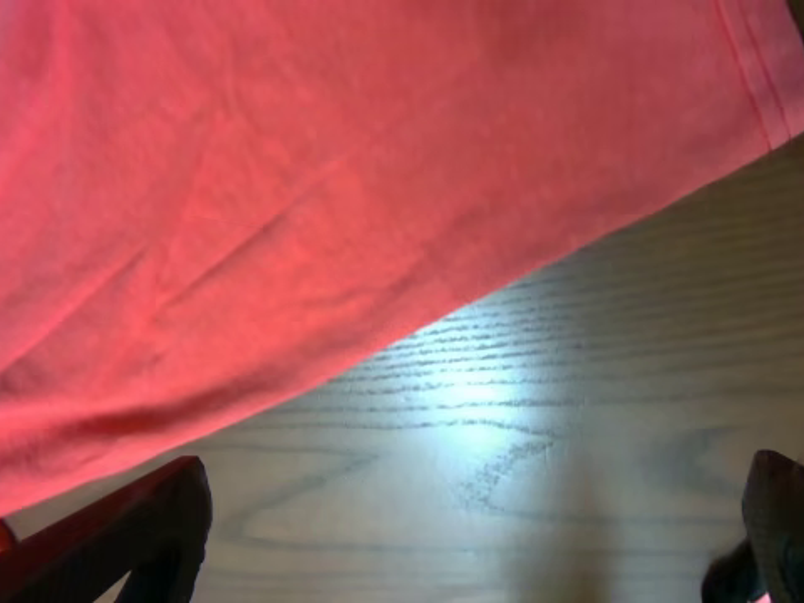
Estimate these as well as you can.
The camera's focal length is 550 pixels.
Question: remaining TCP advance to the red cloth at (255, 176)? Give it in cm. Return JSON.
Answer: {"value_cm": 14.1}

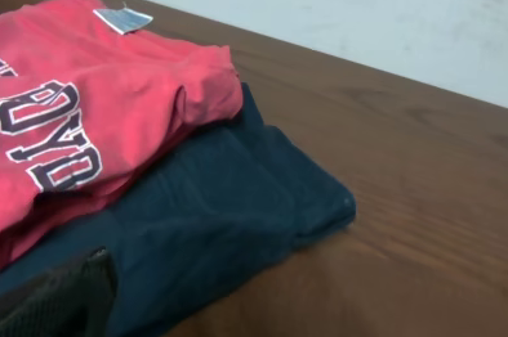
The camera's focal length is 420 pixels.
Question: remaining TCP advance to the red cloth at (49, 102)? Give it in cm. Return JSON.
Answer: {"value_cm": 13.2}

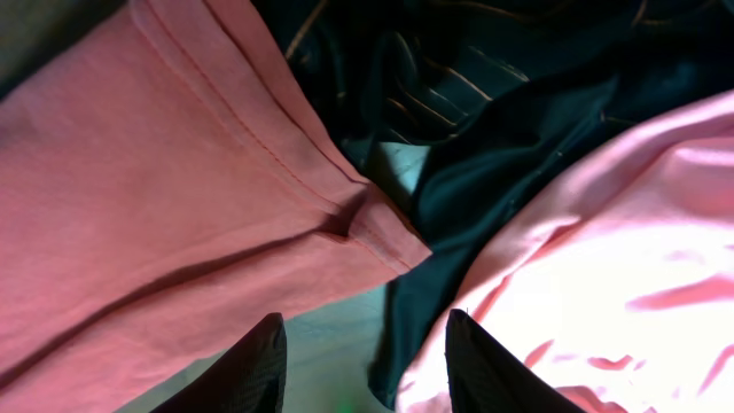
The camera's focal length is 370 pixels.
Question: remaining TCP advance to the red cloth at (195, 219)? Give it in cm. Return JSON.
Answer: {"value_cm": 6.5}

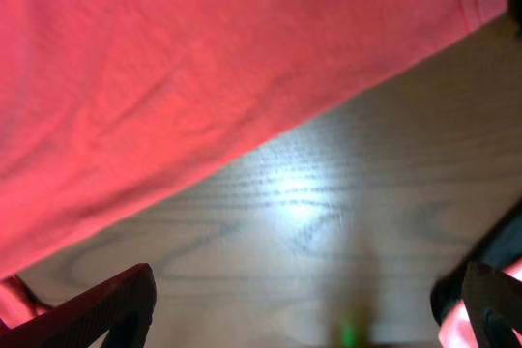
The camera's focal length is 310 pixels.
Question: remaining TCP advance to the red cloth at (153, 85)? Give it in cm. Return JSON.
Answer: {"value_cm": 13.6}

